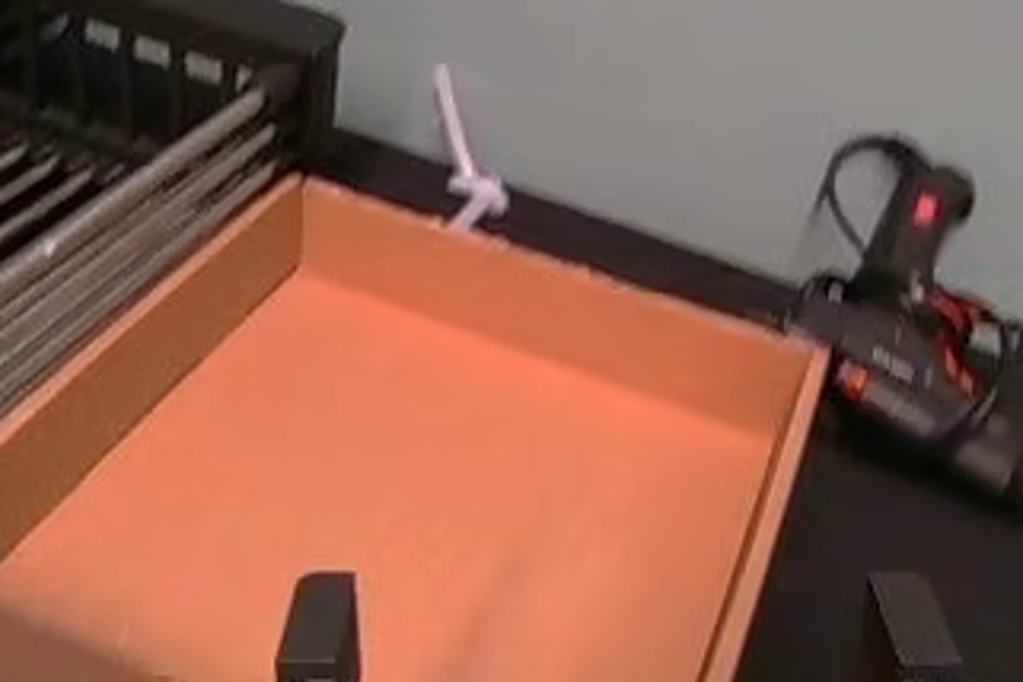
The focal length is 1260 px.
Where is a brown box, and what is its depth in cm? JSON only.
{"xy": [543, 454], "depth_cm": 41.1}
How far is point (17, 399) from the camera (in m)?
0.345
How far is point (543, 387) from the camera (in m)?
0.440
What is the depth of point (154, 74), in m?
0.539
